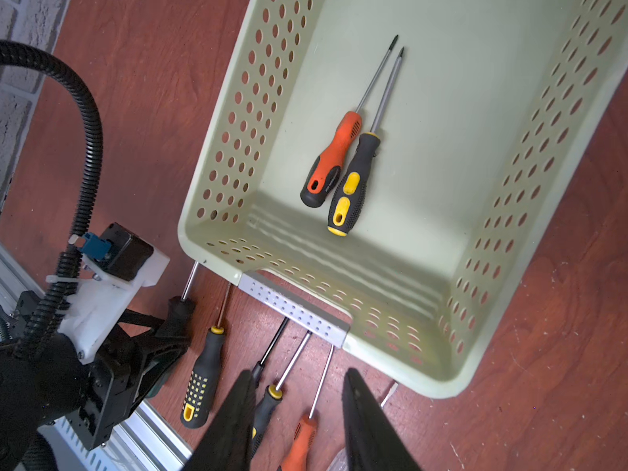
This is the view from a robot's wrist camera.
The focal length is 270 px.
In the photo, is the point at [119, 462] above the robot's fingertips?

no

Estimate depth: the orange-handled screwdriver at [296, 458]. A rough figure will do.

240 millimeters

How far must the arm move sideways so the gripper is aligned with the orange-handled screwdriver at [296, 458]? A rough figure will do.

left 9 millimeters

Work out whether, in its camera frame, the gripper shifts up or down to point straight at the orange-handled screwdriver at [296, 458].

down

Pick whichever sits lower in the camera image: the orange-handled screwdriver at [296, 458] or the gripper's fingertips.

the orange-handled screwdriver at [296, 458]

